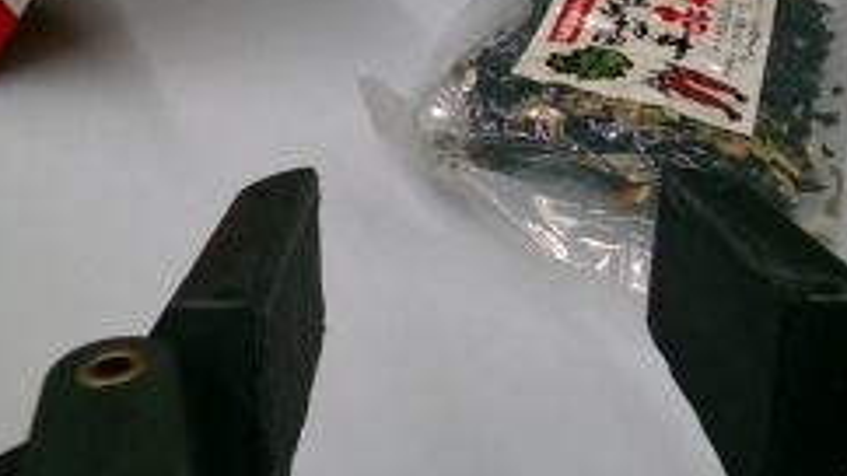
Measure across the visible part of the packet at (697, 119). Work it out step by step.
Real size ≈ 17.1 cm
Edges: (436, 69), (844, 148)
Apparent size = √((844 - 436)² + (148 - 69)²) = 416 px
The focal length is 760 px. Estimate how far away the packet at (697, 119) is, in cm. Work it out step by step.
Distance from the camera = focal length × real size / apparent size = 760 × 17.1 / 416 = 31.2 cm
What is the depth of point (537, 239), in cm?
27.2
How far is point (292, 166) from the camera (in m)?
0.32
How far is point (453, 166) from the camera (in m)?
0.29
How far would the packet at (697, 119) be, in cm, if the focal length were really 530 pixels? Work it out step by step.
Distance from the camera = focal length × real size / apparent size = 530 × 17.1 / 416 = 21.8 cm
